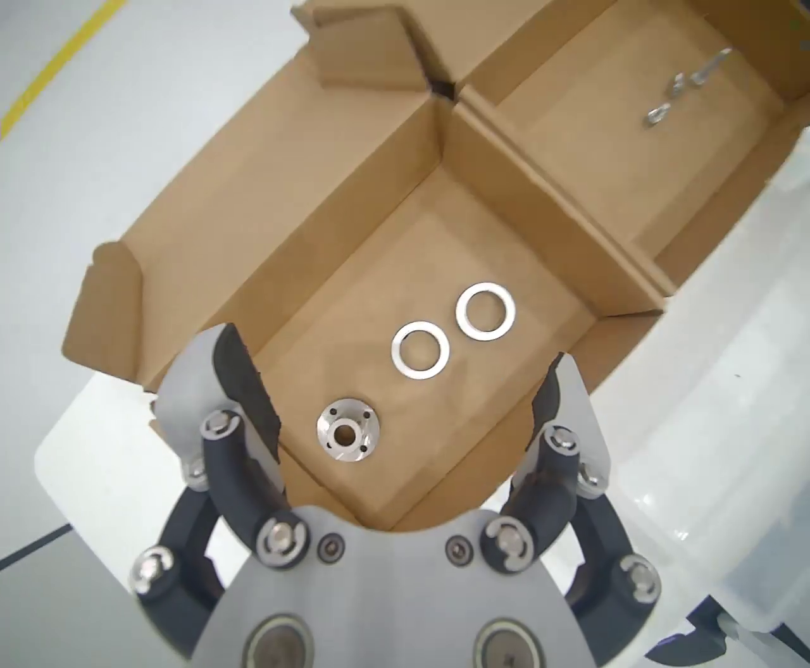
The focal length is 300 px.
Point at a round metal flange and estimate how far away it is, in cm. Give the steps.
Position in the image: (347, 427)
Edge pixels: (348, 398), (348, 462)
Span in the image = 462 - 398 = 64 px
Physical span ~ 5.6 cm
Distance = focal length * physical span / span in the image = 300 * 5.6 / 64 = 26.2 cm
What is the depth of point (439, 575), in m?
0.055
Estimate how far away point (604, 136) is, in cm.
26.6
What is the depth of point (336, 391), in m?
0.276
